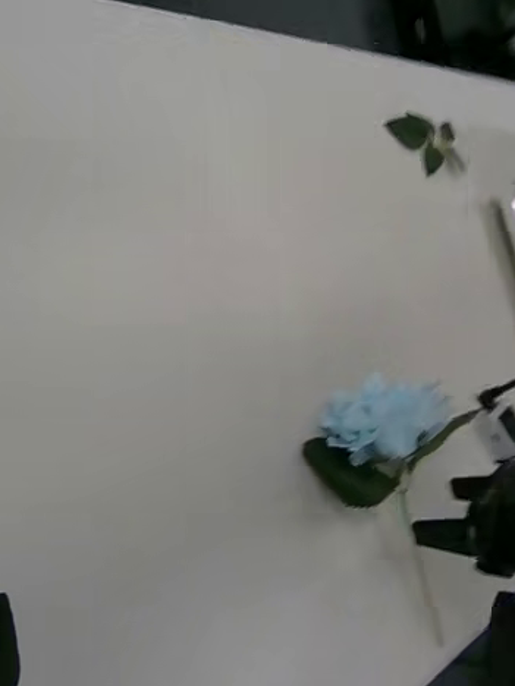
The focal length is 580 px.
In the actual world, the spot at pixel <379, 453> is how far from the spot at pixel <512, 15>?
~221.6 cm
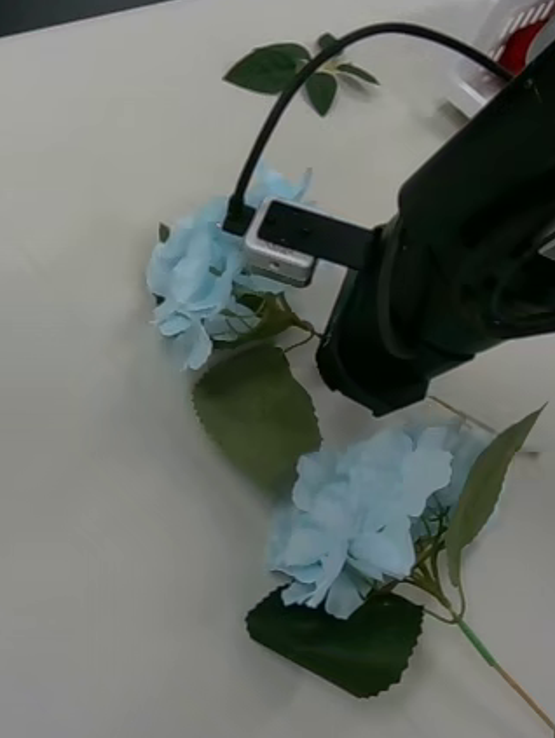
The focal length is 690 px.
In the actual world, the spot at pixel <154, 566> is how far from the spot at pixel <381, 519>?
~12.7 cm
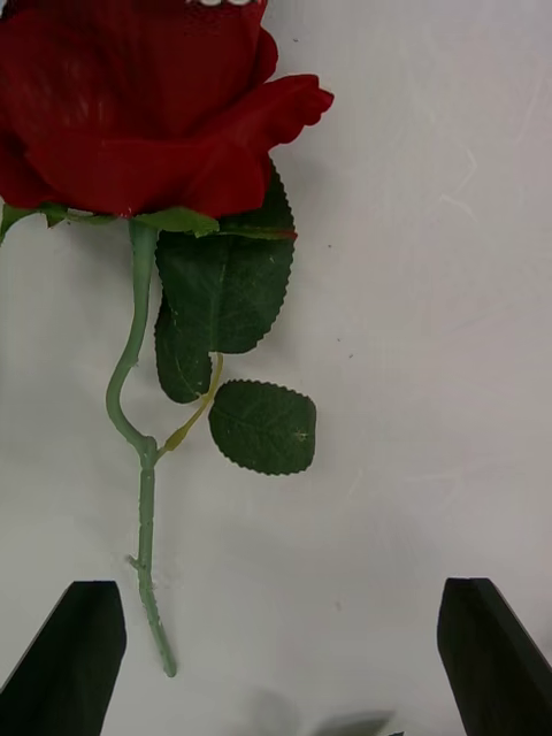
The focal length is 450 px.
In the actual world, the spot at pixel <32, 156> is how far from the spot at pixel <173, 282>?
~5.1 cm
